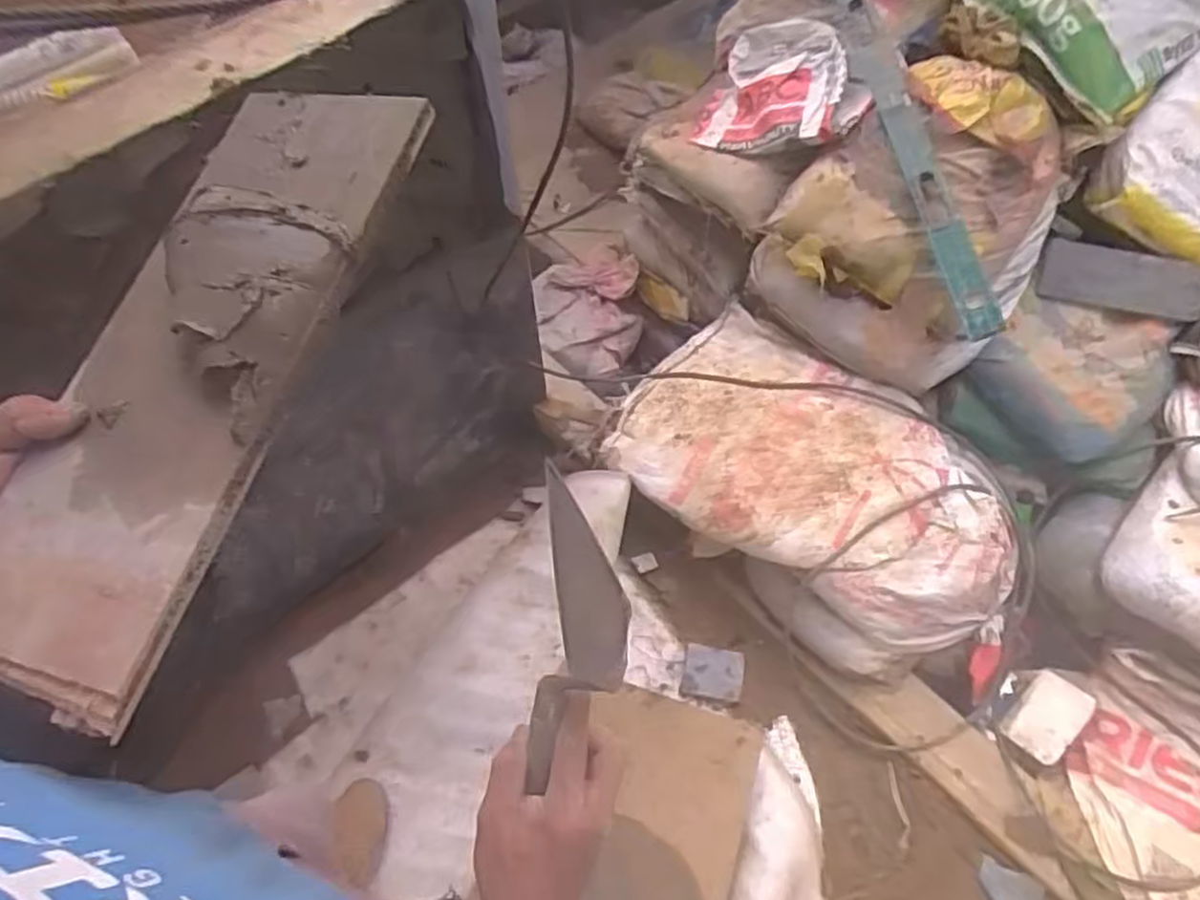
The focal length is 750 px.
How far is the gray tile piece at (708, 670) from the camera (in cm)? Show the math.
Opposite edges: (682, 669), (744, 681)
Physical size ≈ 12.3 cm
Apparent size = √((744 − 682)² + (681 − 669)²) = 63 px
Depth = focal length × physical size / apparent size = 750 × 12.3 / 63 = 146.4 cm
